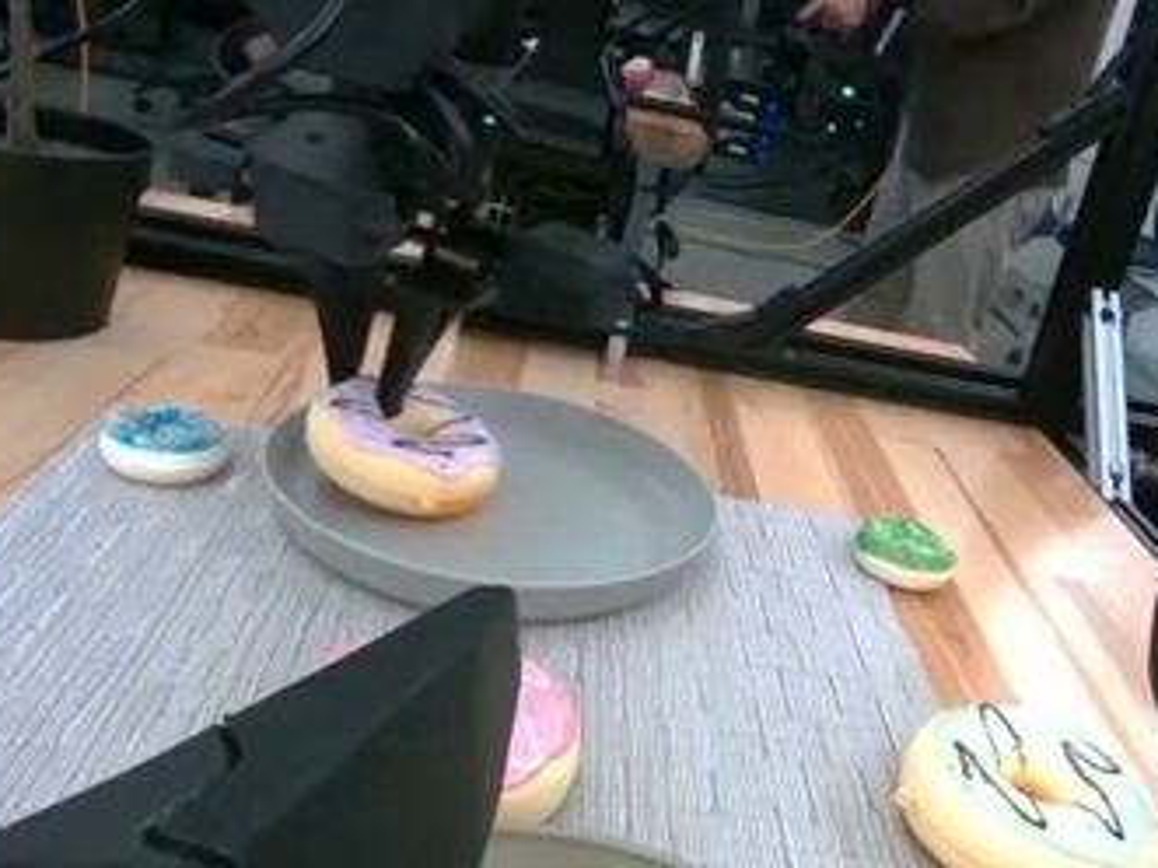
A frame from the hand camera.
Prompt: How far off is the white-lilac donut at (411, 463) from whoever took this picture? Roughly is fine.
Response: Looks like 18 inches.

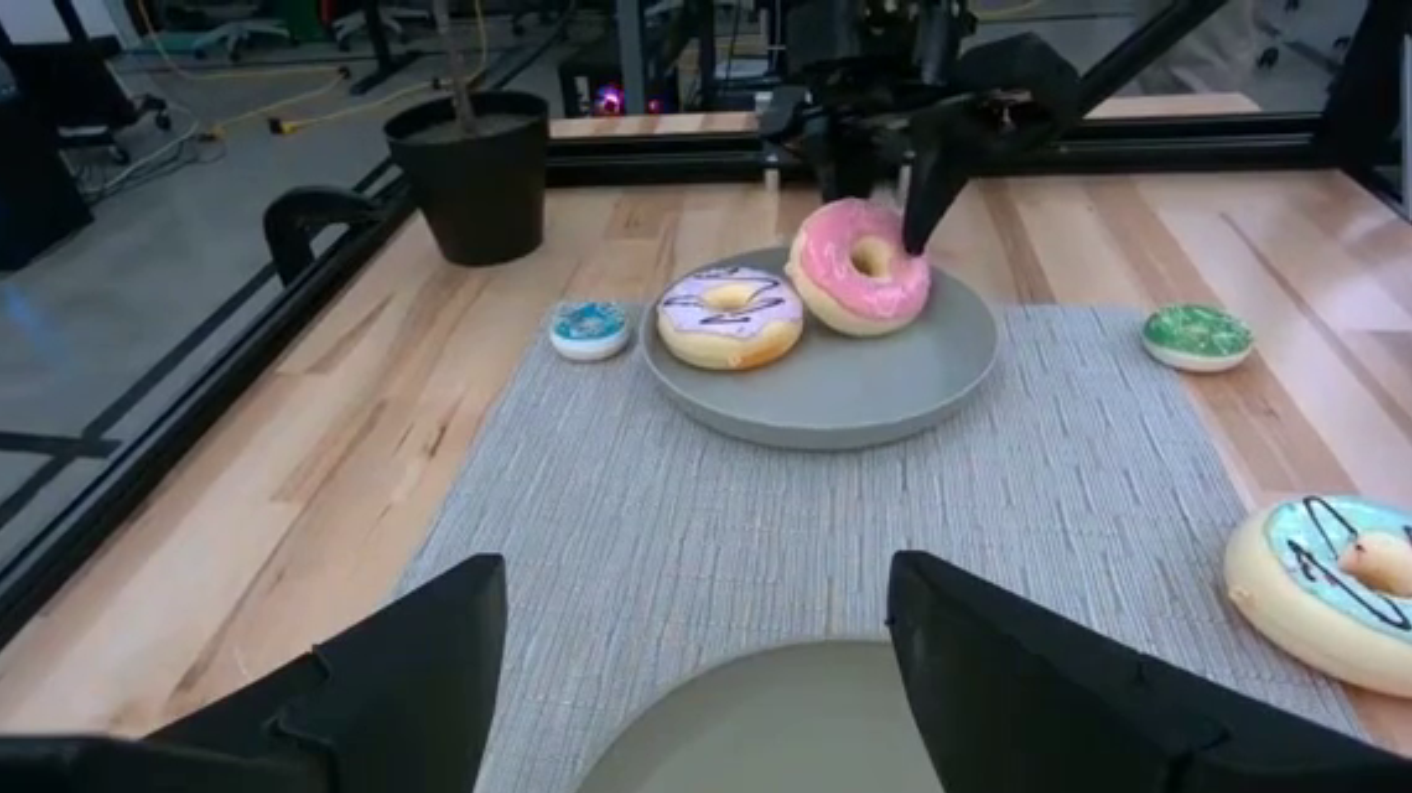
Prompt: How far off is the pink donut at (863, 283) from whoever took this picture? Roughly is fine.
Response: Looks like 18 inches.

